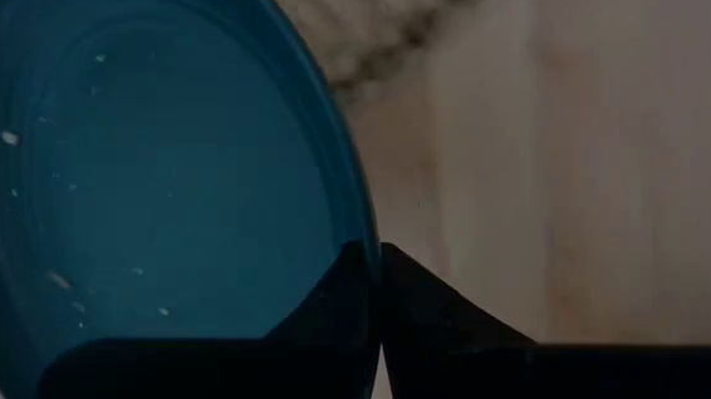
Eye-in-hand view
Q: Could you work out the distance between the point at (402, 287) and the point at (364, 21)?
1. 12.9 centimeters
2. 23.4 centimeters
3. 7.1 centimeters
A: 1
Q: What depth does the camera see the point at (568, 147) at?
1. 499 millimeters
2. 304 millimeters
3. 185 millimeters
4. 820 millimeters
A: 3
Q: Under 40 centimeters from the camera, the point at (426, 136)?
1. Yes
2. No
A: 1
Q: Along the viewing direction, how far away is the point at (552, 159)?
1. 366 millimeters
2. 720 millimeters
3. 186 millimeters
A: 3
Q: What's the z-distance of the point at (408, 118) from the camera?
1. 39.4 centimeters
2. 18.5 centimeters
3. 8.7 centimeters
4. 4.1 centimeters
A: 2
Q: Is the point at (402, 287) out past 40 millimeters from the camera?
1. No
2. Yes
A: 2
